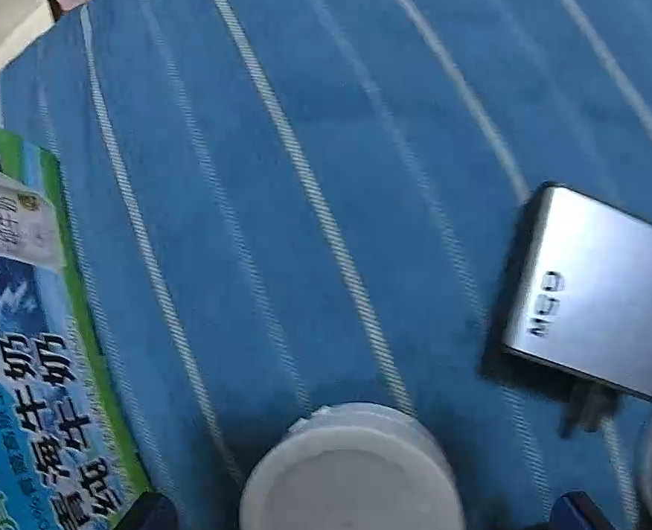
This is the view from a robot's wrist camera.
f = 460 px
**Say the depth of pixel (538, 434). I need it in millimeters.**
140

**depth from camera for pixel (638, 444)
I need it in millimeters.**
132

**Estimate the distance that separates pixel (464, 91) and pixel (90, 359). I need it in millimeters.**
179

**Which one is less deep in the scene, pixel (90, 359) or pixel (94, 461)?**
pixel (94, 461)

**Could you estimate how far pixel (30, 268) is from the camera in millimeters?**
150

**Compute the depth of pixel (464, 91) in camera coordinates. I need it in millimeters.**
162

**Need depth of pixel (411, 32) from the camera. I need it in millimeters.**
169

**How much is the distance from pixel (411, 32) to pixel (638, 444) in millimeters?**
185

